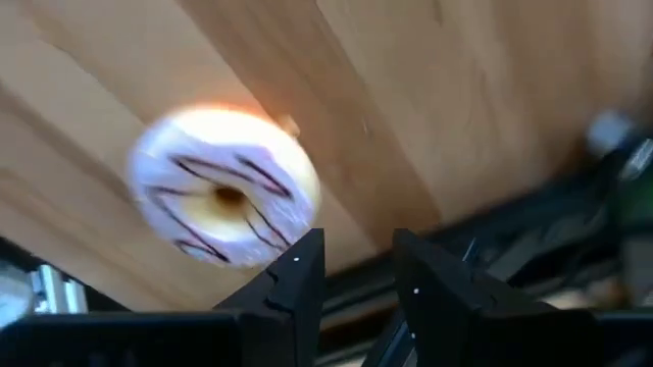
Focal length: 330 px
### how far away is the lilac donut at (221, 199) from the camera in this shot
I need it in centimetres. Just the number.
15.0

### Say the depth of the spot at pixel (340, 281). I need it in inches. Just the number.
8.1

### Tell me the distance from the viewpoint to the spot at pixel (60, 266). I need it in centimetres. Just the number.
20.5

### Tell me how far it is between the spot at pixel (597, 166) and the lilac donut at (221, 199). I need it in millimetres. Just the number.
179

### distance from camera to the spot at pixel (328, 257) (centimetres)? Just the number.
20.3

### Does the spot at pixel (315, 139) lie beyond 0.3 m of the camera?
No.

